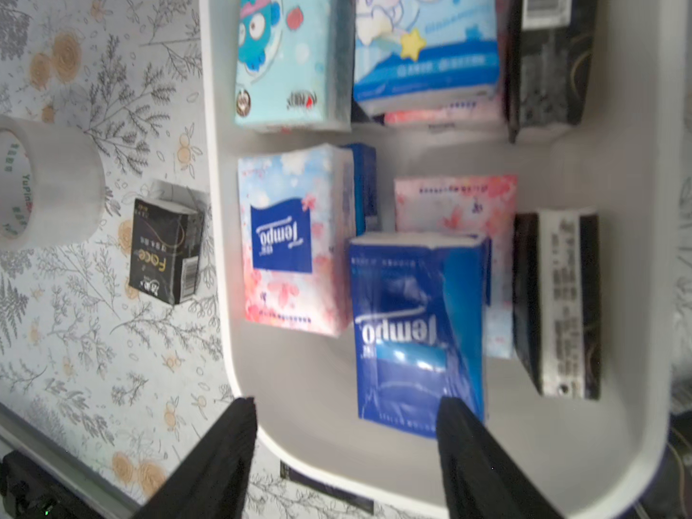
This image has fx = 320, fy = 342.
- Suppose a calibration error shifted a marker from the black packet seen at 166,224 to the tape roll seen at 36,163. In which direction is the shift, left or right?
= left
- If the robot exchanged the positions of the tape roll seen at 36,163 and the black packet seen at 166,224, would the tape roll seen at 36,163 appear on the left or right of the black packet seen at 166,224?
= right
